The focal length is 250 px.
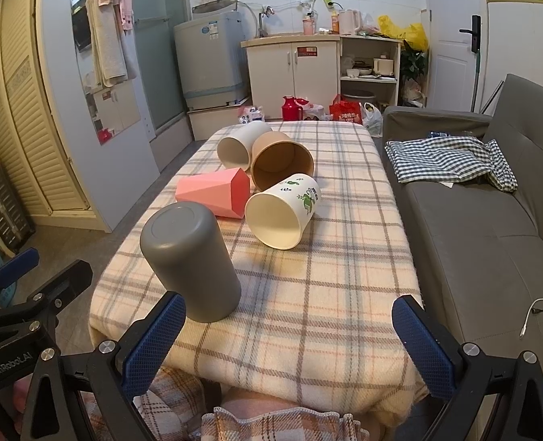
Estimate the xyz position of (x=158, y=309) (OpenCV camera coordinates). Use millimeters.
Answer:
(-46, 36, 88)

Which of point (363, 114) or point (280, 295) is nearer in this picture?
point (280, 295)

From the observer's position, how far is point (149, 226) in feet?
0.614

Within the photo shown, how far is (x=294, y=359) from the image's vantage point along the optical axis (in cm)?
18.4

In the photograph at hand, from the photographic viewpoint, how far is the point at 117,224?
1.235 metres

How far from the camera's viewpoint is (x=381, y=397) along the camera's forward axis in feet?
0.516

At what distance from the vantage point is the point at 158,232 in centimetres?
18.0

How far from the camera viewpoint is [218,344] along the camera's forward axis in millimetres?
200

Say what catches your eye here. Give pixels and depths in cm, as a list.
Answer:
- washing machine [209,61]: 157.4 cm
- white cabinet [294,69]: 162.7 cm
- red bag [345,113]: 163.9 cm

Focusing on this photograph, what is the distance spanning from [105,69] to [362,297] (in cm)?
147.7

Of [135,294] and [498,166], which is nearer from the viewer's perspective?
[135,294]

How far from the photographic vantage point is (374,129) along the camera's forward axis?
66.72 inches

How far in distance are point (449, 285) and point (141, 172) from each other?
1648mm

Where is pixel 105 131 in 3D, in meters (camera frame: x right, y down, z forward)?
(-0.921, -0.487, 1.072)

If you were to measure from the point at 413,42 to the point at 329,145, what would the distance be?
175.8 cm

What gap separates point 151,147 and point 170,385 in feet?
5.460

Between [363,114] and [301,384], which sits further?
[363,114]

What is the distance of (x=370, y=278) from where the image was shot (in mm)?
237
